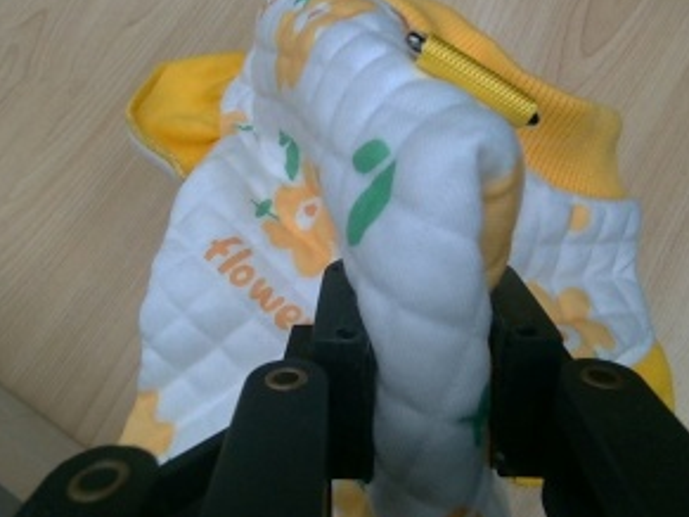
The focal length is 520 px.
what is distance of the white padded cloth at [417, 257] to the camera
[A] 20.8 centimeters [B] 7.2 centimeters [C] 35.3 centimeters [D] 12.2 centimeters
B
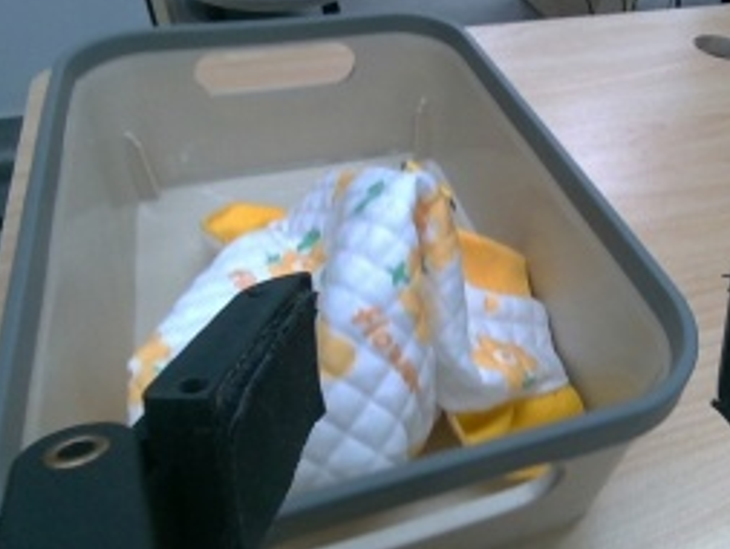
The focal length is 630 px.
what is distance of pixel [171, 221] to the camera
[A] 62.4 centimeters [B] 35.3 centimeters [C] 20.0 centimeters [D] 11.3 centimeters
B
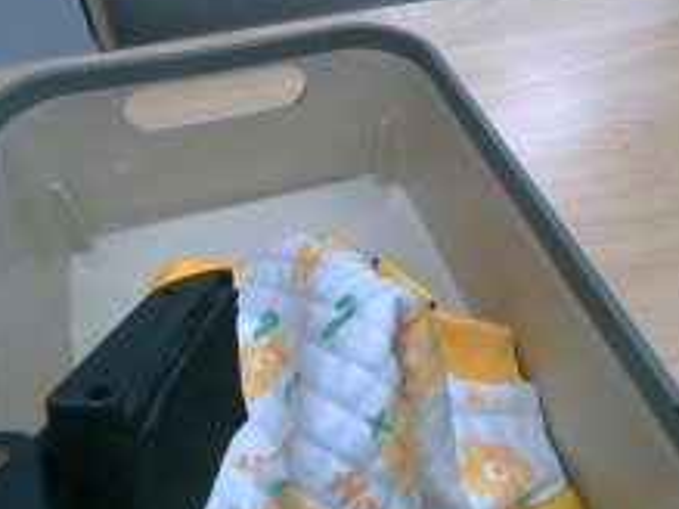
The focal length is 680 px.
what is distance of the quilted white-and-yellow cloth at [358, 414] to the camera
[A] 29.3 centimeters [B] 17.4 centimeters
B
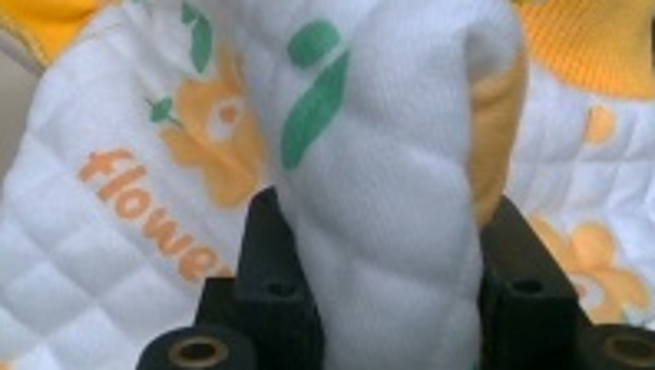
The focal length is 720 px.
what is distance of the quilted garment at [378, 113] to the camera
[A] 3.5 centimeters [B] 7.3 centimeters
B
